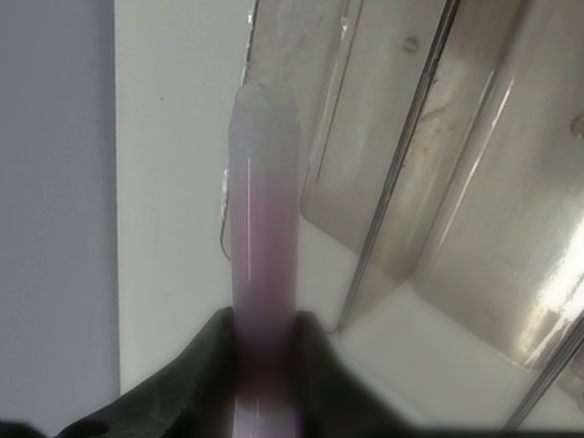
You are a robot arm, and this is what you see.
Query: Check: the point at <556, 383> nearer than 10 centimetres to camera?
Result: No.
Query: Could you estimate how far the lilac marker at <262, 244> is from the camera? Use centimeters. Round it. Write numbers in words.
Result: Twelve centimetres.
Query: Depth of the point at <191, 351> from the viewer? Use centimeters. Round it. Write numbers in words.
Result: Eleven centimetres.
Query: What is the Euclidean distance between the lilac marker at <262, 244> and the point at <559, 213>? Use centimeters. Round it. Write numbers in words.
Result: Fifteen centimetres.
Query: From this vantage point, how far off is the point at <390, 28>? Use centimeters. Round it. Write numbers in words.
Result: Twenty-five centimetres.
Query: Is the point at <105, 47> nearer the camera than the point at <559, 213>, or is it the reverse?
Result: The point at <559, 213>.
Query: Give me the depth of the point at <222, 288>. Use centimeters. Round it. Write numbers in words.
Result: Forty centimetres.
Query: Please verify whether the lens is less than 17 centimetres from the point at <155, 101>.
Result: No.
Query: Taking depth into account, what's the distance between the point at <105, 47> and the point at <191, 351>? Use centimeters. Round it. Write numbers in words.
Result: Thirty-three centimetres.
